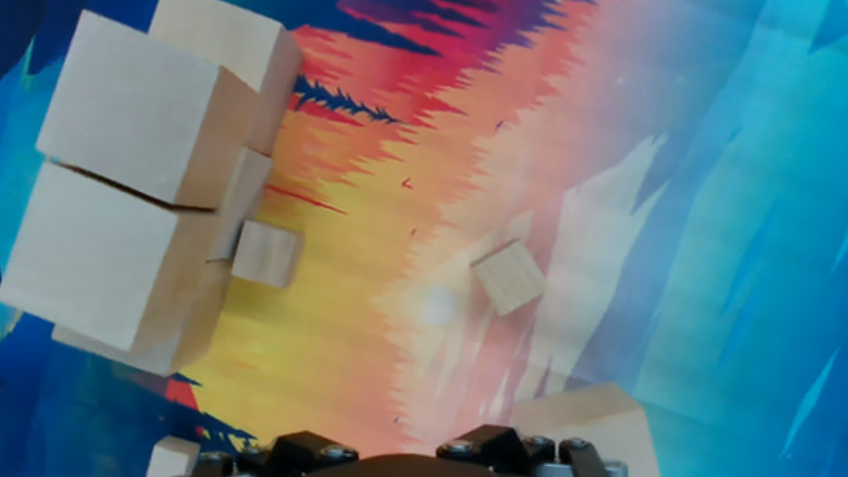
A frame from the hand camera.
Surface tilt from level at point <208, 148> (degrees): 89
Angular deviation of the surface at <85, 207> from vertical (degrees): 89
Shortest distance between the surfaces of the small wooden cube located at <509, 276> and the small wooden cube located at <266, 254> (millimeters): 93
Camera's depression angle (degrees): 89
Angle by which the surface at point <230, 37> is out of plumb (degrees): 89
